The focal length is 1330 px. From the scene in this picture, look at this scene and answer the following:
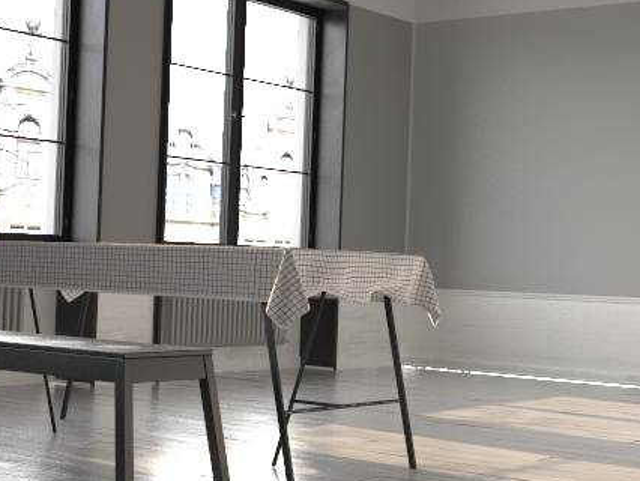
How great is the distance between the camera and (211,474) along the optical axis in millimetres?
4587

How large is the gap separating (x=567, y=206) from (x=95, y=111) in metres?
3.51

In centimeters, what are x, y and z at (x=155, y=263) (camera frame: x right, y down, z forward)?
(-57, 8, 464)

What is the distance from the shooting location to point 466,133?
989 cm

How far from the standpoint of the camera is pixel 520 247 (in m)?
9.58

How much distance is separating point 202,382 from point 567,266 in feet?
18.3

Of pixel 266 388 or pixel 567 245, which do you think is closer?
pixel 266 388

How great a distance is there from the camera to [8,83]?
45.9m

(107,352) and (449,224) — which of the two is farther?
(449,224)

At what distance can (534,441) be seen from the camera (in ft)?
19.0

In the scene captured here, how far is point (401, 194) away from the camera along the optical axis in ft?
33.2

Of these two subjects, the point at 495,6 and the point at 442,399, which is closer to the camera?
the point at 442,399

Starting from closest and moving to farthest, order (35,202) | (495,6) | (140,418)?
1. (140,418)
2. (495,6)
3. (35,202)

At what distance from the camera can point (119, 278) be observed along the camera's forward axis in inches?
187

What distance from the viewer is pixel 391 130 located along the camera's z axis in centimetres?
1000

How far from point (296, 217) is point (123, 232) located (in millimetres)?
2123

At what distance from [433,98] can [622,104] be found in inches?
61.4

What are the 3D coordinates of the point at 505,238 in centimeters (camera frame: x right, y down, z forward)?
(135, -2, 966)

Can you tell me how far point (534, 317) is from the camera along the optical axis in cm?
948

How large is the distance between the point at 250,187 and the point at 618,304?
47.3 meters

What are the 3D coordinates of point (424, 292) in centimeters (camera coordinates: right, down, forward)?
(39, 19, 490)

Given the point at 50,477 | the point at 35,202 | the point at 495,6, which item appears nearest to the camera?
the point at 50,477

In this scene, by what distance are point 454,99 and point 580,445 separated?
4695 mm
